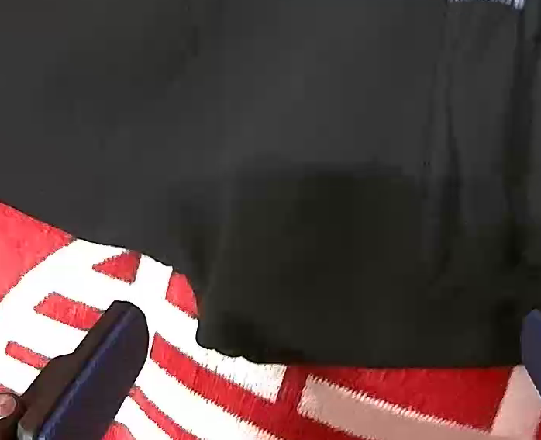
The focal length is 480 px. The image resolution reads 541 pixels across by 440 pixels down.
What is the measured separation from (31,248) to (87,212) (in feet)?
0.17

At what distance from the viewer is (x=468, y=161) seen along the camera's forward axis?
16.0 cm

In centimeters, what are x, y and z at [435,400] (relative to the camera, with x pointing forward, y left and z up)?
(16.6, -6.0, -7.0)

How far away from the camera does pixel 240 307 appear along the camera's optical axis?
0.17 m

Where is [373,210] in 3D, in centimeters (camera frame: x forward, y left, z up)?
(16.9, -3.7, 0.3)

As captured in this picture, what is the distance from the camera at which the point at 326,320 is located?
0.559 ft

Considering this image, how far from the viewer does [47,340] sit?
0.21 meters

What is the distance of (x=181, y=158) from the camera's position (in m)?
0.19

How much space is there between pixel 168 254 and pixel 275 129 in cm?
6.4

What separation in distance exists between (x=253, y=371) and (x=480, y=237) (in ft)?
0.33

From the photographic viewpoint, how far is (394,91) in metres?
0.17

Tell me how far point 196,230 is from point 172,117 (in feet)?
0.16

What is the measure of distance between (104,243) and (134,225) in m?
0.02

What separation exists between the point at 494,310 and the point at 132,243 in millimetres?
142

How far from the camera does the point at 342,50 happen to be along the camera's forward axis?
0.18 m

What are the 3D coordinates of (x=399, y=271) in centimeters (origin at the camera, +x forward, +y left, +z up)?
(16.6, -4.6, -1.9)

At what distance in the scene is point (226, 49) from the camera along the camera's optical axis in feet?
0.63

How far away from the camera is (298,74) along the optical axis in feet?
0.59
